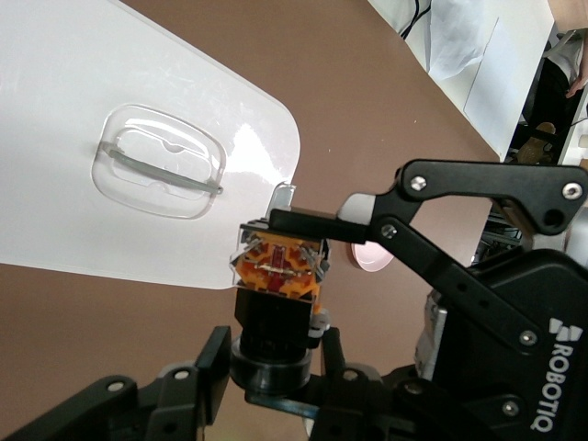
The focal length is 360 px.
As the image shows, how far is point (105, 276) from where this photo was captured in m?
0.338

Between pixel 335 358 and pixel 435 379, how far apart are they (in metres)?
0.034

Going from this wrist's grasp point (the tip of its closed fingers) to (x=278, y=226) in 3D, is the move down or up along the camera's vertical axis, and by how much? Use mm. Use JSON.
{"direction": "up", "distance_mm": 62}

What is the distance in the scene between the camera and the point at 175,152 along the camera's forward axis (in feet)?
1.156

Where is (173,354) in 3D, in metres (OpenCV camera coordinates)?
(-0.202, 0.211, 0.578)

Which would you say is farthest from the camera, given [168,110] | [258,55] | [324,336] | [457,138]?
[457,138]

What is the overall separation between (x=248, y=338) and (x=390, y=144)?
0.756m

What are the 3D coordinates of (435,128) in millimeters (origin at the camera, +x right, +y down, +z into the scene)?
(360, -250, 918)

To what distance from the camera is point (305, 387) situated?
0.433 ft

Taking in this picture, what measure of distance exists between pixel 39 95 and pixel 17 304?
28.4cm

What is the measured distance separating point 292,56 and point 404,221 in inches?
21.23

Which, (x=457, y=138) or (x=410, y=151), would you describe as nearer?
(x=410, y=151)

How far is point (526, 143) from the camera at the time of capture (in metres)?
2.010

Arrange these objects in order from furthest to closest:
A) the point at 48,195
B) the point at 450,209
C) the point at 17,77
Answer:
the point at 450,209, the point at 48,195, the point at 17,77

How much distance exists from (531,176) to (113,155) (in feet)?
1.016

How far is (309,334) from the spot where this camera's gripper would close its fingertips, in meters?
0.049

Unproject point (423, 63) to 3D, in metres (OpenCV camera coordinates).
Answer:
(0.294, -0.375, 0.825)

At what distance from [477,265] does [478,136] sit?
3.615ft

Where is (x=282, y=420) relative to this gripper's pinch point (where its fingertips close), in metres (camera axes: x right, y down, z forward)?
(-0.022, 0.379, 0.633)

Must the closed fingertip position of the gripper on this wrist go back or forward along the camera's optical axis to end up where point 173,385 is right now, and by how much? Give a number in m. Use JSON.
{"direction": "back", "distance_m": 0.053}

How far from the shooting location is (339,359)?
0.430 ft

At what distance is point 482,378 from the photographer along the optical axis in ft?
0.373

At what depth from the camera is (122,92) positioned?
1.014ft

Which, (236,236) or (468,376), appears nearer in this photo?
(468,376)

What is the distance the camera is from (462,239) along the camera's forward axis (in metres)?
1.189

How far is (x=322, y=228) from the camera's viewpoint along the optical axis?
12.4 centimetres

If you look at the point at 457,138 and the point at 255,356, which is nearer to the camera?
the point at 255,356
